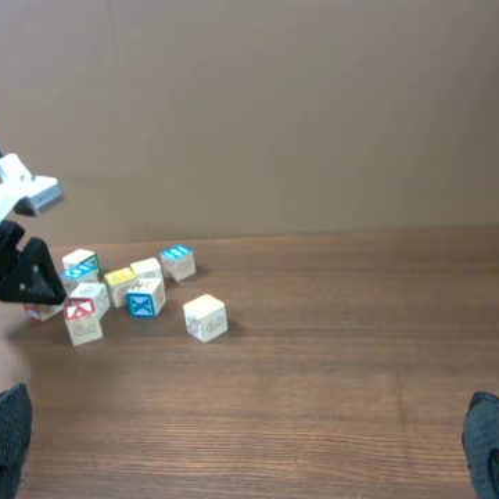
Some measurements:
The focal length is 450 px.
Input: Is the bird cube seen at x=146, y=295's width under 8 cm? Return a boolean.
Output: true
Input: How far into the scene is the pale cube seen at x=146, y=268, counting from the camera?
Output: Approximately 50.4 cm.
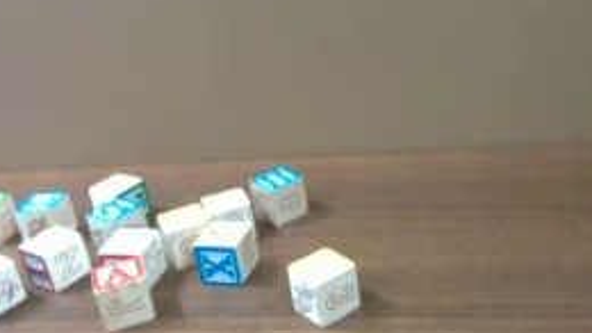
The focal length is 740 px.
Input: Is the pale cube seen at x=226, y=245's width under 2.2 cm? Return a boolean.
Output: false
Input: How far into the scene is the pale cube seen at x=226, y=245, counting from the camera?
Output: Approximately 45.7 cm.
